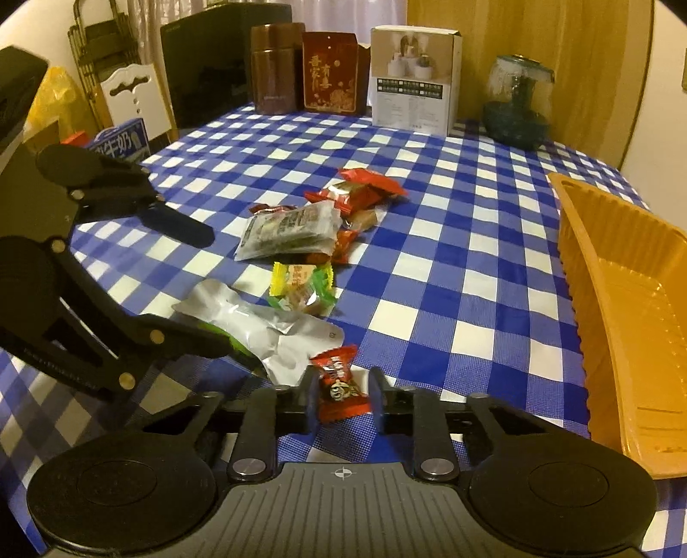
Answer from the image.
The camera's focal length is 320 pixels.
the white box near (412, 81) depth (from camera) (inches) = 17
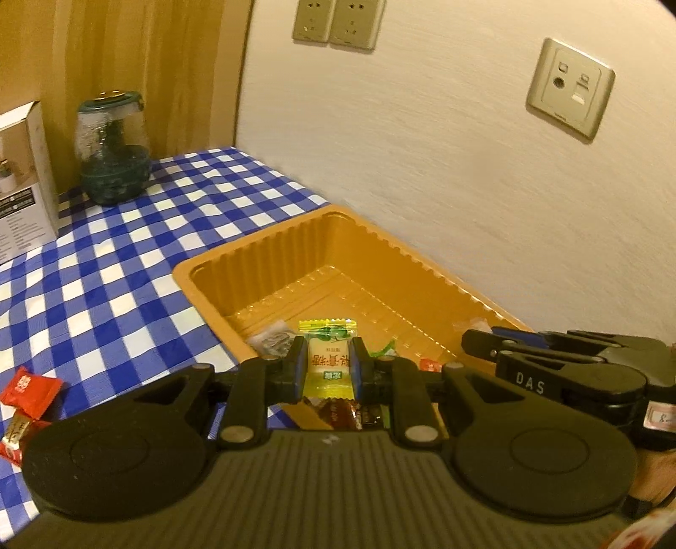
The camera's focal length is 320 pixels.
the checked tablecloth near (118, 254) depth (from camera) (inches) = 13
